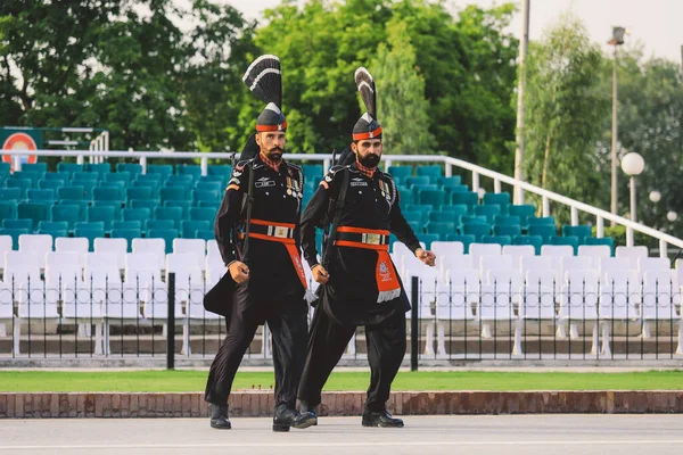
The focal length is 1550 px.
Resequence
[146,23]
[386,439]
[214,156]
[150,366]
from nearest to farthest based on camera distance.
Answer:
[386,439] < [150,366] < [214,156] < [146,23]

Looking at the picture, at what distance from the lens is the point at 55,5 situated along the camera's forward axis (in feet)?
155

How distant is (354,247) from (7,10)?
38.9 metres

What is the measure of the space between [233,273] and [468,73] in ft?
169

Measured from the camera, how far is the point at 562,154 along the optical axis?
1375 inches

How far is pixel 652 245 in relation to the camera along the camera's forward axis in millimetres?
63500

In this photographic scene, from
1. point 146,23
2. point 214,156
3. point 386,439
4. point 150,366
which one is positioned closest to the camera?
point 386,439

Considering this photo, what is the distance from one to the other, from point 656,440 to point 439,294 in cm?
800

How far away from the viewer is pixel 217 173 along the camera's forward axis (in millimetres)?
26391

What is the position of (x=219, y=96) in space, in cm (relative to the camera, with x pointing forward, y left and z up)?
(4984, 393, 422)

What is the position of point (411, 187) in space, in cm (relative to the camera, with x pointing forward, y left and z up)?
(2564, -116, 67)

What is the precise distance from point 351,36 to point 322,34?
1.22 metres

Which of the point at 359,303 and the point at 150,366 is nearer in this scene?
the point at 359,303

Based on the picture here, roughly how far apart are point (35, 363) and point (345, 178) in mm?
6343

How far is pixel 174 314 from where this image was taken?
16.1 metres

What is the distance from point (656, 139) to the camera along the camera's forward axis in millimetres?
78938

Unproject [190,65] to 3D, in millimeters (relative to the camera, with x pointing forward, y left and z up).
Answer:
(50812, 4939, 5312)

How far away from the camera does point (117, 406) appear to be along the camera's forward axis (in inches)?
467

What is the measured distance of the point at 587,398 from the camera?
1230cm

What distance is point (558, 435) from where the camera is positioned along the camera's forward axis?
10.3 meters

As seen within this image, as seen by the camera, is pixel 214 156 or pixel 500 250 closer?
pixel 500 250

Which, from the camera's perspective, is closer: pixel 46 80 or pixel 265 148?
pixel 265 148

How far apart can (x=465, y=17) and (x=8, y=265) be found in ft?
154
